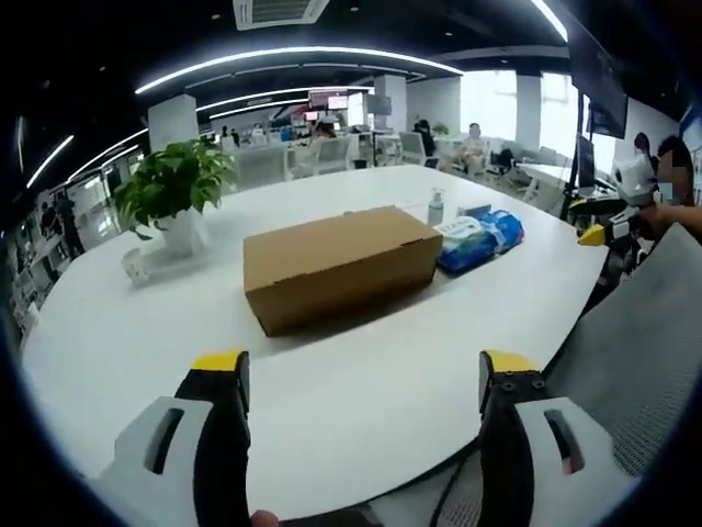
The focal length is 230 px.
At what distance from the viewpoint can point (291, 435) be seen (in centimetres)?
18.3

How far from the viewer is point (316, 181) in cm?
102.2

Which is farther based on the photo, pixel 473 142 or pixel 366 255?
pixel 473 142

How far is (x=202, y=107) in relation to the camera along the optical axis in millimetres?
4322

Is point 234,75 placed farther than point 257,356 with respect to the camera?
Yes

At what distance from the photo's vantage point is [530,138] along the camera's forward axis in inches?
136.01

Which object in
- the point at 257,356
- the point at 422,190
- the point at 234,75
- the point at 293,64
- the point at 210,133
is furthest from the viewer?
the point at 210,133

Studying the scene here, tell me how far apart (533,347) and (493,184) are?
439.0 centimetres

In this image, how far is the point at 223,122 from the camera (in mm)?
4946

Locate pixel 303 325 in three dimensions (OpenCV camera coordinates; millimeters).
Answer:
(-83, 102, 317)

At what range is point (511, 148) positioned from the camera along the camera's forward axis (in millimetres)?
3765

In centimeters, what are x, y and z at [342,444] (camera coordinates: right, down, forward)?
(-1.8, 19.2, 17.8)

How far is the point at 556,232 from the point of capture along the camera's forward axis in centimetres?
54.6

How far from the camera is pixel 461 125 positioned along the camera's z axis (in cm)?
480.2

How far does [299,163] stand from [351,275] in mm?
2726

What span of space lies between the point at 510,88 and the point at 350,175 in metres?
5.205

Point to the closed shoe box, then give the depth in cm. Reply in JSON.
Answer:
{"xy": [340, 264], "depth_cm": 29.1}

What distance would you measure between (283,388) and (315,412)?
51mm
